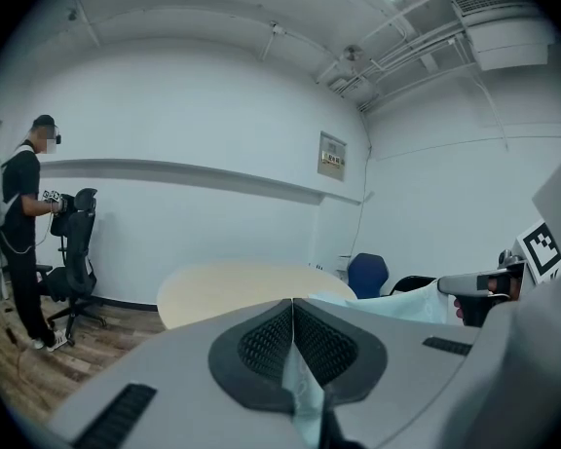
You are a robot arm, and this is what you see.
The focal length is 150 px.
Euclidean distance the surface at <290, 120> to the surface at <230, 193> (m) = 0.98
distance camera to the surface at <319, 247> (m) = 1.76
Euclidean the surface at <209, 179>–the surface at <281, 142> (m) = 0.77
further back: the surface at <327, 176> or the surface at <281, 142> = surface at <327, 176>
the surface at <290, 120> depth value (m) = 1.36
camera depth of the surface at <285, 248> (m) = 1.64
